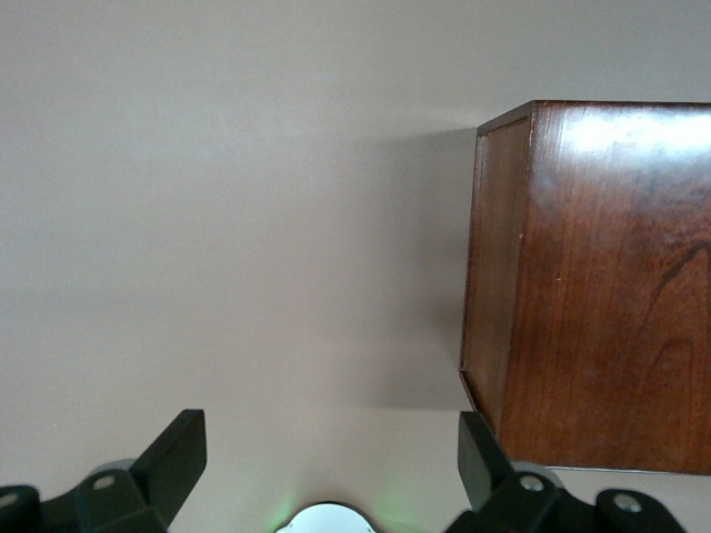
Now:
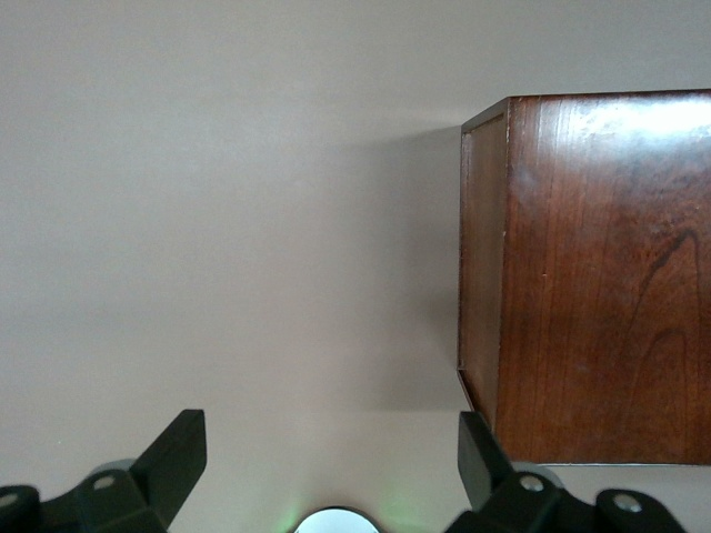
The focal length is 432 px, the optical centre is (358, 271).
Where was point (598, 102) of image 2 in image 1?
[621, 111]
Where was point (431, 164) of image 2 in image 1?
[445, 165]
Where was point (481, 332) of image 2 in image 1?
[489, 333]
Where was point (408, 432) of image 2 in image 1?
[406, 430]
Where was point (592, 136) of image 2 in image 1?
[614, 143]
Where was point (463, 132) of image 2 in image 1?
[479, 134]
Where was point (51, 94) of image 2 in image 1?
[66, 74]
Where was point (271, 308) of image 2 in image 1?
[277, 300]
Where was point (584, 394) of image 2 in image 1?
[590, 399]
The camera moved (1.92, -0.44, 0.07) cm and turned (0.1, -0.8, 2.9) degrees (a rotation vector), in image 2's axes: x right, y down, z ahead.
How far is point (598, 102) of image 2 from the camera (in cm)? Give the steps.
Match in image 1: (621, 111)
Lens distortion: small
With the camera's turn undone = (621, 111) rotated by (-0.1, 0.8, -2.9) degrees = (621, 97)
Disparity in x = 621 − 598 = 23 px
Pixels from centre = 621 − 358 = 263 px
Depth = (focal length × move right − pixels from centre × move ahead) ÷ disparity = (432 × 1.92 − 263 × 0.07) ÷ 23 = (829.44 − 18.41) ÷ 23 = 811.03 ÷ 23 = 35.3 cm
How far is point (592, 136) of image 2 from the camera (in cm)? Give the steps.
Match in image 1: (614, 143)
Lens distortion: small
With the camera's turn undone = (614, 143) rotated by (-0.1, 0.8, -2.9) degrees = (615, 130)
Disparity in x = 615 − 592 = 23 px
Pixels from centre = 615 − 358 = 257 px
Depth = (focal length × move right − pixels from centre × move ahead) ÷ disparity = (432 × 1.92 − 257 × 0.07) ÷ 23 = (829.44 − 17.99) ÷ 23 = 811.45 ÷ 23 = 35.3 cm
